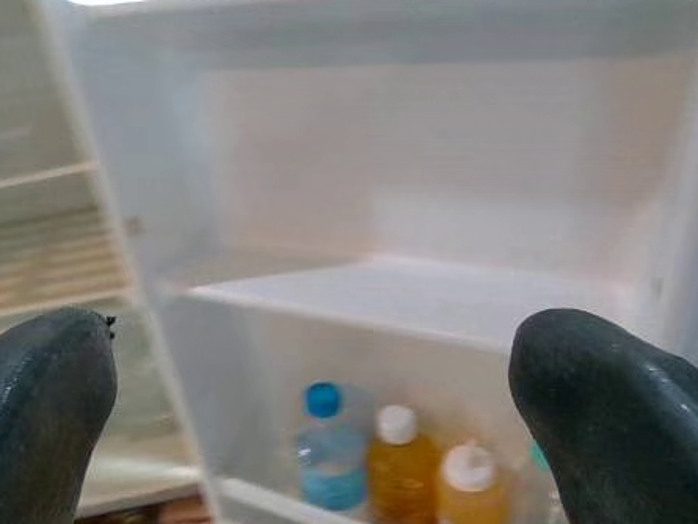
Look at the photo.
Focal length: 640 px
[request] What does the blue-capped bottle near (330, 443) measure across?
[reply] 0.06 m
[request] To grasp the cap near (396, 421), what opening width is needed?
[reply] 0.03 m
